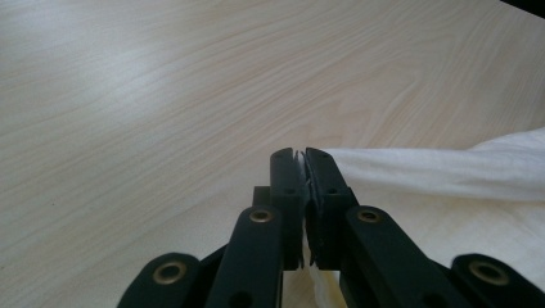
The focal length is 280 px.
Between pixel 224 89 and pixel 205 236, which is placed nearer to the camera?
pixel 205 236

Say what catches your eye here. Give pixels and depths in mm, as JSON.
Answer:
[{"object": "cloth", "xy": [450, 168], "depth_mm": 180}]

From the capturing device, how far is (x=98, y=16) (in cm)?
23.6

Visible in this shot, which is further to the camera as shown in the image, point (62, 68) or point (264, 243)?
point (62, 68)

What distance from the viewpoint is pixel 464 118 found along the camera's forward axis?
0.23 m

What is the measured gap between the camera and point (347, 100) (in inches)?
8.53

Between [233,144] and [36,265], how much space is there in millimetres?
109

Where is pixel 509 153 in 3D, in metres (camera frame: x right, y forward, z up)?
(0.162, 0.190, 0.001)

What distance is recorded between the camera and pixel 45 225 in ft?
0.42

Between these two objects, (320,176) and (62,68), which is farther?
(62,68)

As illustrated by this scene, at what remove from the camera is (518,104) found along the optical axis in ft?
0.81

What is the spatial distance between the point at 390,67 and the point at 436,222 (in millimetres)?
152

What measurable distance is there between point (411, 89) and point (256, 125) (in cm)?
14.5

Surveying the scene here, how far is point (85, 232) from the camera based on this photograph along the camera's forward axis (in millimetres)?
130

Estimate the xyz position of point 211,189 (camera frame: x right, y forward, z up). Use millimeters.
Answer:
(-34, 154, -19)

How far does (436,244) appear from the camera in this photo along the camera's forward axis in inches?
6.06

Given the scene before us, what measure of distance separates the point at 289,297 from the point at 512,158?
17.7 cm

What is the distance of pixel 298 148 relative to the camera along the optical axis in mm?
181
